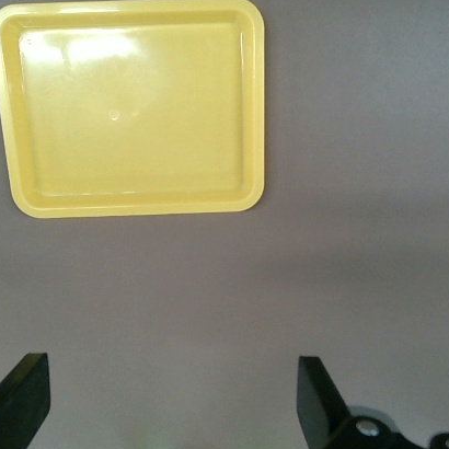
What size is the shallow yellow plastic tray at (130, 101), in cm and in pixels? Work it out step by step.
Physical size ≈ 33.4 cm
Opposite edges: (0, 112), (263, 103)
Size in the image = √((263 - 0)² + (112 - 103)²) = 263 px
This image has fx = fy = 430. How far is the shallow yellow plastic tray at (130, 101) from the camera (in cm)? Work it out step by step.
Depth = focal length · physical size / size in the image = 430 · 33.4 / 263 = 54.6 cm
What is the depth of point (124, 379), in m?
0.65
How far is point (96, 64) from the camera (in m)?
0.55
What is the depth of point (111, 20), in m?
0.53
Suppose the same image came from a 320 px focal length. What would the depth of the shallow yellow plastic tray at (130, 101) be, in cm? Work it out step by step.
Depth = focal length · physical size / size in the image = 320 · 33.4 / 263 = 40.6 cm
